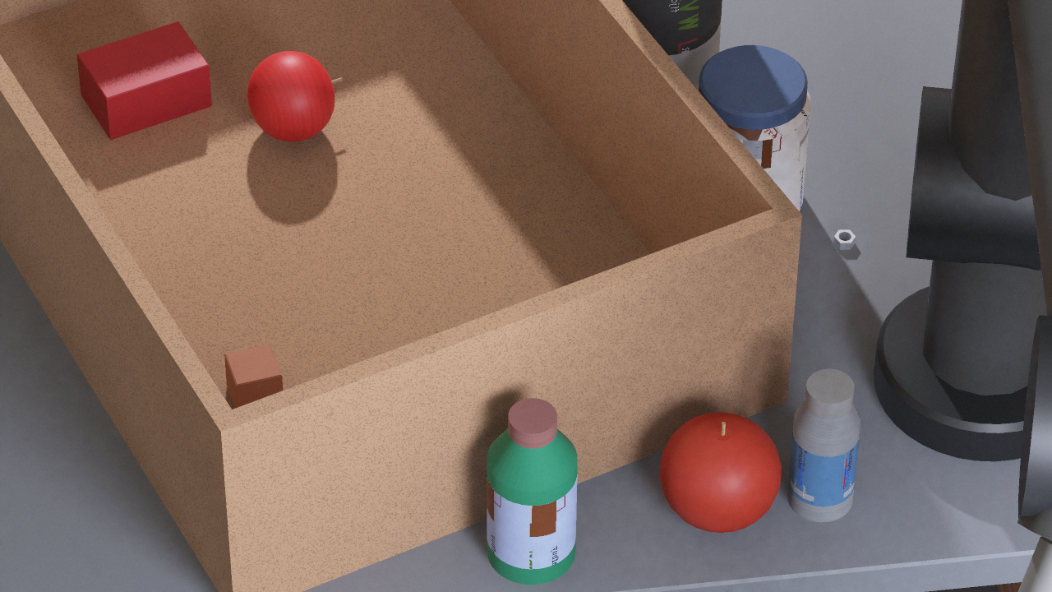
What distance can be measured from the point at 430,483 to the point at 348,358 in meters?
0.176

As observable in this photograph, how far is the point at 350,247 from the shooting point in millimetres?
2593

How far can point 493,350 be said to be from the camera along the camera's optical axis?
7.597 feet

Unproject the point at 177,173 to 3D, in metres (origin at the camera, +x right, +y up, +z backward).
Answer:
(-0.243, 0.085, -2.643)

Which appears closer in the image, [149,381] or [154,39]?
[149,381]

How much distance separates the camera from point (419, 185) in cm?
263.7

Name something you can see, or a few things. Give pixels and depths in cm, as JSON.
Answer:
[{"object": "block", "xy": [252, 375], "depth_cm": 246.4}, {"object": "bottle", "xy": [824, 448], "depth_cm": 237.3}]

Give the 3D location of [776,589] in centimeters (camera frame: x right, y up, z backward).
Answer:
(15.8, -18.6, -239.7)

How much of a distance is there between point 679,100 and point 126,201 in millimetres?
415

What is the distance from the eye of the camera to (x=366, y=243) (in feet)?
8.514

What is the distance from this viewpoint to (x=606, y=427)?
2.420 m

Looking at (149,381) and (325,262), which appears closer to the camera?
(149,381)

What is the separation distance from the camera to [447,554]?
94.50 inches

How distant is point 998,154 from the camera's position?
2.292 m

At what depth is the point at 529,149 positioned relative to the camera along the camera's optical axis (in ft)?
8.738

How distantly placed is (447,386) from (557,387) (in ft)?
0.282

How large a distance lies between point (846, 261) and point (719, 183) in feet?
0.596

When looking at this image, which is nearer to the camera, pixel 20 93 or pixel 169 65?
pixel 20 93
